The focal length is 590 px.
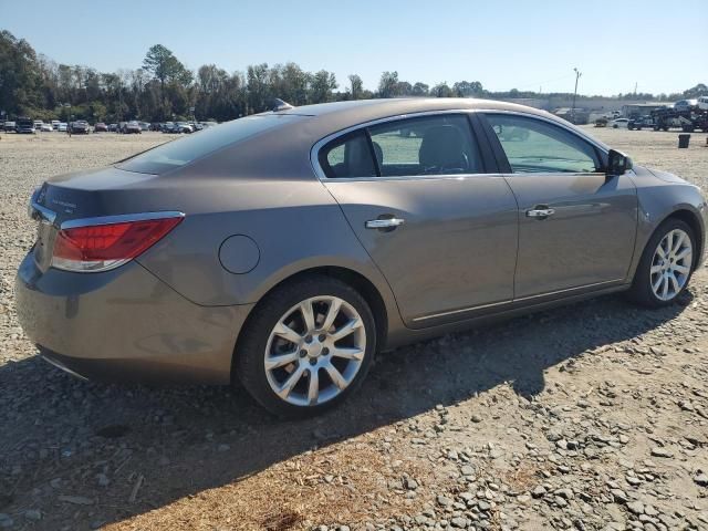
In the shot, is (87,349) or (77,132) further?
(77,132)

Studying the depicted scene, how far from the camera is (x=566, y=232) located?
12.9 ft

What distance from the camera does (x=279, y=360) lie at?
296 cm

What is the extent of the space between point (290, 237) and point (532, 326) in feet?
7.54

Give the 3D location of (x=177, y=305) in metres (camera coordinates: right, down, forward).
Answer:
(-0.80, 0.18, 2.69)

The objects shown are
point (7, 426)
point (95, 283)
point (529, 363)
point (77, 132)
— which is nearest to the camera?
point (95, 283)

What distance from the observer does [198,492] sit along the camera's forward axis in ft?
8.46

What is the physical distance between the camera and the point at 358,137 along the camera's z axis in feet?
10.9

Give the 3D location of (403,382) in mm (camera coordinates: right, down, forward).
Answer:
(297, 704, 3566)

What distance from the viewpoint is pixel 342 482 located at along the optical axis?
2.63m

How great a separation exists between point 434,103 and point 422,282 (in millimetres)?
1162

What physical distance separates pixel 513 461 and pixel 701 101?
7875 centimetres

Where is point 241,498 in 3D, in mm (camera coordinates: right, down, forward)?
(-482, 1000, 2537)

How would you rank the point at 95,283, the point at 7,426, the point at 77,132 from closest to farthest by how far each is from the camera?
the point at 95,283 → the point at 7,426 → the point at 77,132

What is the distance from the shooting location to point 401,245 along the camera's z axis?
3.22 m

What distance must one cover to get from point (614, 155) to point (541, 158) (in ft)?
2.00

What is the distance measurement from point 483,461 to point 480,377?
0.88m

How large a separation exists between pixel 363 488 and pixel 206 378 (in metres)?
0.92

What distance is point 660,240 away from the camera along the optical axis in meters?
4.53

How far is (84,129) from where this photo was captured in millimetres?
70188

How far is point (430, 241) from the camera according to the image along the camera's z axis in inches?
131

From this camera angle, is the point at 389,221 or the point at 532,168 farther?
the point at 532,168

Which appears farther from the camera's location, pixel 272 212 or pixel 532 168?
pixel 532 168
